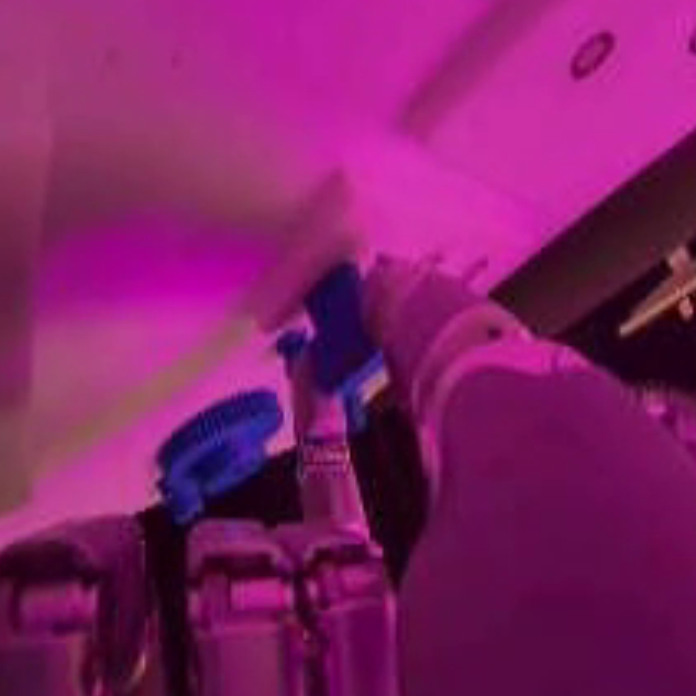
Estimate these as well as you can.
* **the spot at (242, 202) z distance from camera:** 10.2 cm
* **measured distance the spot at (417, 77) to the spot at (555, 4):** 3.2 cm
* **the spot at (417, 77) distance from lens:** 9.4 cm
* **point-to-point distance the spot at (173, 278)–the spot at (107, 470):** 9.9 cm
* **depth to the spot at (173, 278):** 11.0 cm
* **the spot at (107, 470) vs the spot at (555, 4) nearer camera:** the spot at (555, 4)
* **the spot at (123, 173) depth from viewpoint:** 7.9 cm
